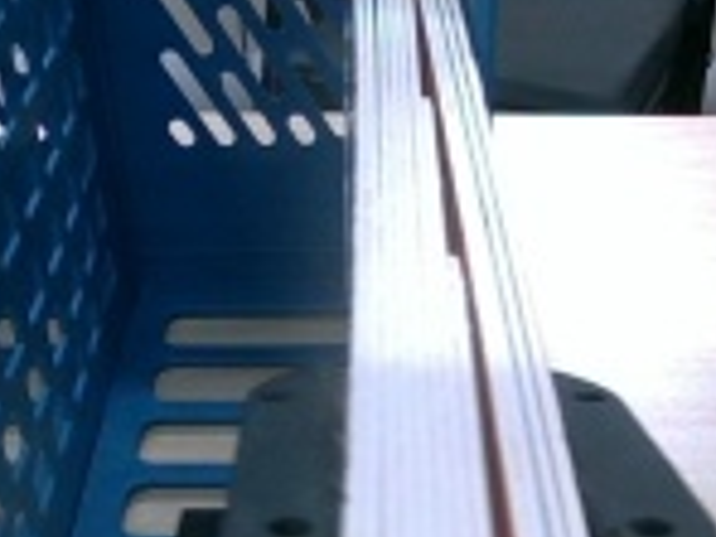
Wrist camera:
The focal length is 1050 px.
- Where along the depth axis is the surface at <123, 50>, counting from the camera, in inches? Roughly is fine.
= 11
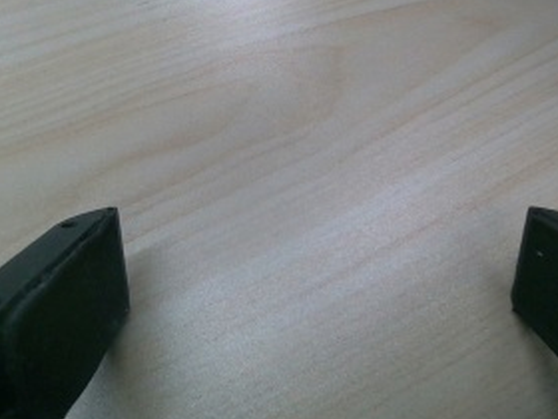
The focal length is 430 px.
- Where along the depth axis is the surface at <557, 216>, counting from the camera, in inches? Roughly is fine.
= 3
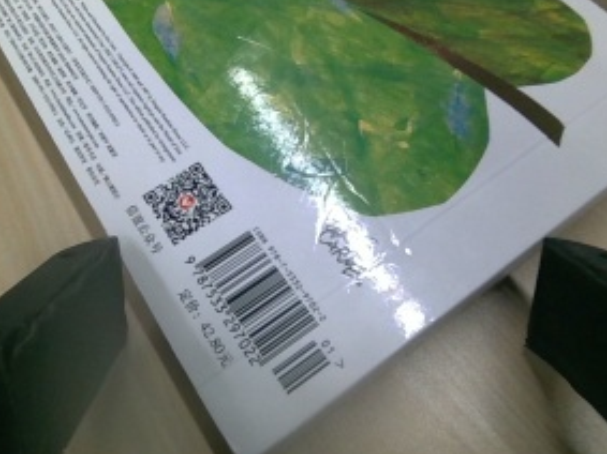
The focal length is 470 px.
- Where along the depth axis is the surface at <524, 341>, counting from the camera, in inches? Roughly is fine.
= 4
